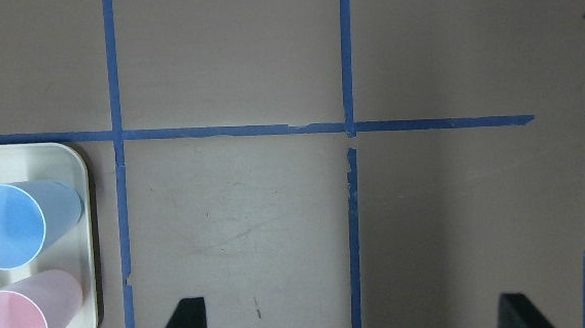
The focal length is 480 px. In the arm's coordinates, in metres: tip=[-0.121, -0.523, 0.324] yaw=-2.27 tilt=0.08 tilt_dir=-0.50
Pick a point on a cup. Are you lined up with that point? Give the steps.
Cup: pixel (25, 315)
Going straight down, the gripper lands at: (333, 179)
Gap right in the picture ~ -0.300 m
Gap up in the picture ~ -0.122 m
Picture right, in the arm's axes = (cos(yaw), sin(yaw)) = (cos(-2.27), sin(-2.27)) = (-0.644, -0.765)
Picture up, in the arm's axes = (-sin(yaw), cos(yaw)) = (0.765, -0.644)
Move = gap right * picture right + gap up * picture up = -0.300 * (-0.644, -0.765) + (-0.122) * (0.765, -0.644) = (0.100, 0.308) m
New position = tip + move = (-0.121, -0.523) + (0.100, 0.308) = (-0.021, -0.215) m
Length of the move = sqrt(0.100**2 + 0.308**2) = 0.324 m
Lined up (within 0.02 m)? 0.324 >= 0.02, so no
